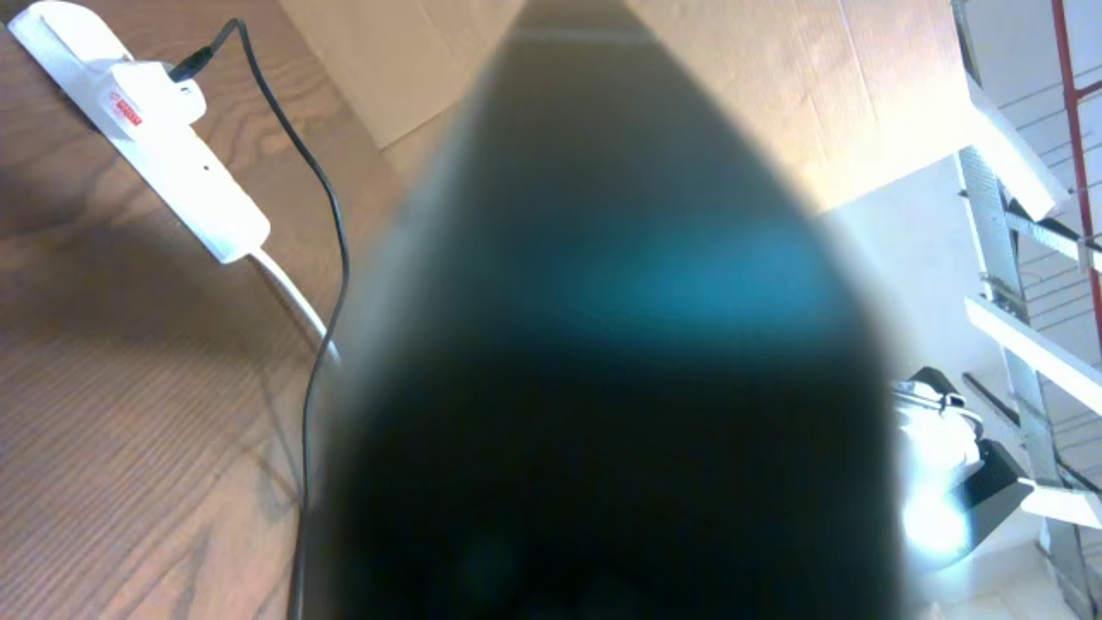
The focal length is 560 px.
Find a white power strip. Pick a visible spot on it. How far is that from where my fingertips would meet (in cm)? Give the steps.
Where the fingertips would meet: at (549, 508), depth: about 9.5 cm
White power strip: at (143, 109), depth: about 39.0 cm
Ahead = object depth - fingertip depth = 39.0 - 9.5 = 29.5 cm
Right of the fingertips: about -28.9 cm
Down from the fingertips: about -17.6 cm
Distance = sqrt(ahead^2 + right^2 + down^2) = sqrt(29.5^2 + (-28.9)^2 + (-17.6)^2) = 44.9 cm
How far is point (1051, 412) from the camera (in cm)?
354.6
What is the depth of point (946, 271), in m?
3.56
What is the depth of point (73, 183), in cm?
37.0
